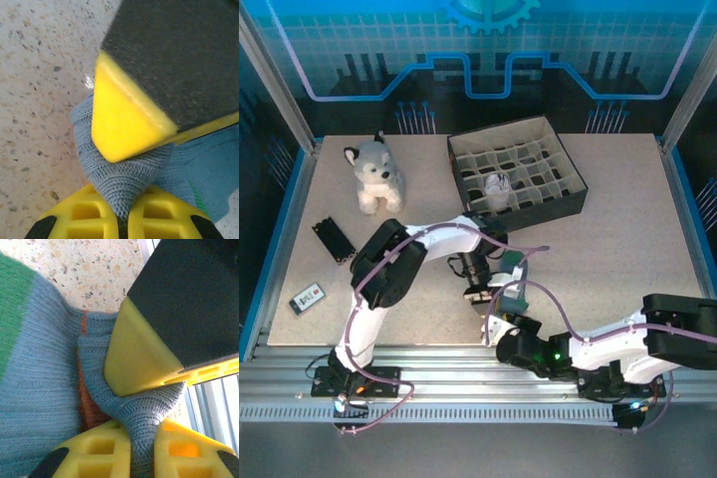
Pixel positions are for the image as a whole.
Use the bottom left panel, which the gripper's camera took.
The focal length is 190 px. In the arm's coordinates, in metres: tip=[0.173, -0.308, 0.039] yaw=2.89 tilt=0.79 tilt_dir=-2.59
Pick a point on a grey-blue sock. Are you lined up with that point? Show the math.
Grey-blue sock: pixel (30, 388)
Where the gripper would land if lowered straight down: (120, 419)
Gap right in the picture ≈ -0.047 m
Gap up in the picture ≈ 0.021 m
Picture right, in the arm's axes = (cos(yaw), sin(yaw)) = (cos(2.89), sin(2.89)) = (-0.969, 0.249)
Picture up, in the arm's axes = (-sin(yaw), cos(yaw)) = (-0.249, -0.969)
Move = gap right × picture right + gap up × picture up = -0.047 × (-0.969, 0.249) + 0.021 × (-0.249, -0.969) = (0.040, -0.032) m
Goal = tip + move = (0.173, -0.308) + (0.040, -0.032) = (0.213, -0.340) m
Length of the move = √(0.040² + (-0.032)²) = 0.051 m
Lined up (within 0.02 m)? 0.051 ≥ 0.02, so no
